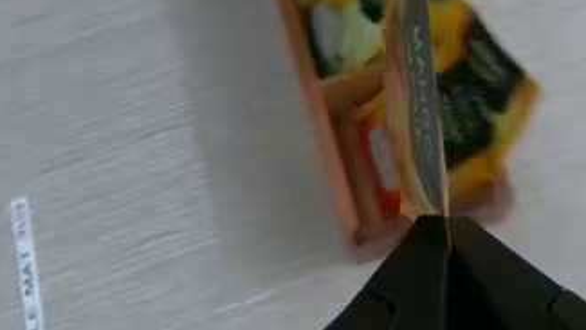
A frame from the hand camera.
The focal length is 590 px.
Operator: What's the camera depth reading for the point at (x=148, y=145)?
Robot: 34.4 cm.
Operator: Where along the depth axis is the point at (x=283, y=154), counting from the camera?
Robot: 32.6 cm.
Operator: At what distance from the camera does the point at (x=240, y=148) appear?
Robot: 33.3 cm.
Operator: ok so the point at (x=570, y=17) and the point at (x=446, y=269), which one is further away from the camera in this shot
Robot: The point at (x=570, y=17).
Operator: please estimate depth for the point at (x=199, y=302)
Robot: 31.4 cm.
